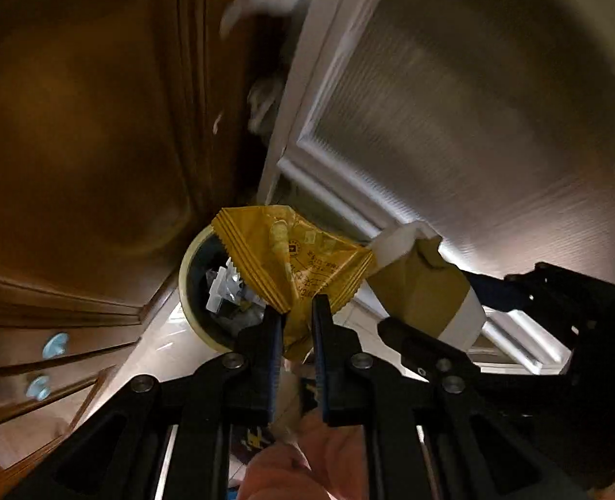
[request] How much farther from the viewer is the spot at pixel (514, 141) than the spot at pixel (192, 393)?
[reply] 12.7 centimetres
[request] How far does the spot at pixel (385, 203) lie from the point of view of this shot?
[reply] 37.3 centimetres
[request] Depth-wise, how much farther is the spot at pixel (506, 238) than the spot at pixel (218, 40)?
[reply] 7.7 centimetres
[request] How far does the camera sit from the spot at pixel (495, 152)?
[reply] 21.3 centimetres
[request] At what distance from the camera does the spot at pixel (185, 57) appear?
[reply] 18.9 centimetres
